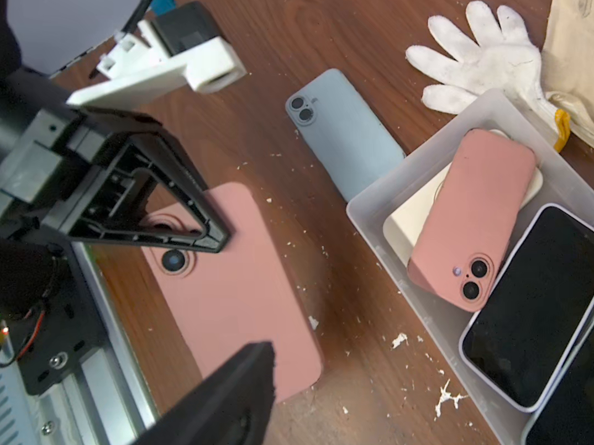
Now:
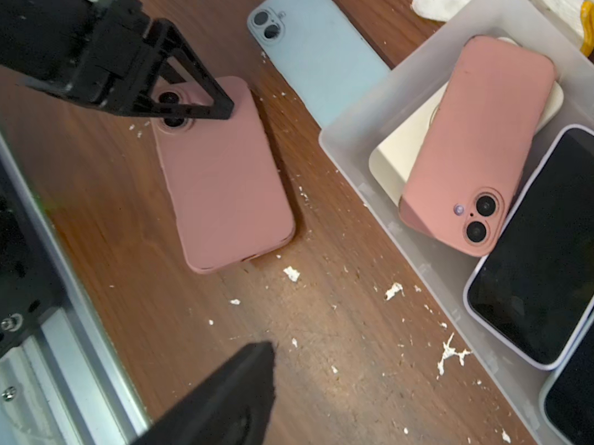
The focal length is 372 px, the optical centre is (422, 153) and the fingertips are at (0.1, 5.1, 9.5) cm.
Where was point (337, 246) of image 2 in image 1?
[351, 299]
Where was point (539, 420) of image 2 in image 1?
out of view
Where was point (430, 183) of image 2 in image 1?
[434, 248]
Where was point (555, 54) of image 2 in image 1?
[535, 147]
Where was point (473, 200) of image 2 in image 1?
[468, 263]
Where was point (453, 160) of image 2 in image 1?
[453, 229]
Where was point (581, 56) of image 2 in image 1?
[553, 151]
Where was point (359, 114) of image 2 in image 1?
[377, 187]
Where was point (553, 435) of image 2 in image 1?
out of view
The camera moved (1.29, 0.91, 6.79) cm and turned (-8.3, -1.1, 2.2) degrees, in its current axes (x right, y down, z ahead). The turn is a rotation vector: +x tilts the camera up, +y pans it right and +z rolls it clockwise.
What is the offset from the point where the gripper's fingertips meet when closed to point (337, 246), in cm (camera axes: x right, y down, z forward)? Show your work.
Match in image 1: (351, 299)
Lens distortion: small
Corrected for the turn = (351, 299) rotated by (8.3, 1.1, -2.2) degrees = (366, 242)
Disparity in x = 366 - 337 = 29 px
Pixels from centre = 366 - 422 = -56 px
Depth = (focal length × move right - pixels from centre × move ahead) / disparity = (372 × 1.29 - (-56) × 6.79) / 29 = (479.88 - (-380.24)) / 29 = 860.12 / 29 = 29.7 cm
Right of the camera ≈ -6.8 cm
Down from the camera ≈ 6.9 cm
Offset = (right, down, depth) - fingertips = (-6.8, 6.9, 29.7) - (0.1, 5.1, 9.5) = (-6.9, 1.8, 20.2) cm
Between the fingers? no
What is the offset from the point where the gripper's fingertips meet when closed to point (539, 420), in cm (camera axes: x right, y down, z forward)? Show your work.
Match in image 1: out of view, so can't triangulate
Depth by eye ≈ 23.1 cm
Right of the camera ≈ 7.2 cm
Down from the camera ≈ 15.5 cm
Offset = (right, down, depth) - fingertips = (7.2, 15.5, 23.1) - (0.1, 5.1, 9.5) = (7.1, 10.4, 13.6) cm
Between the fingers? no
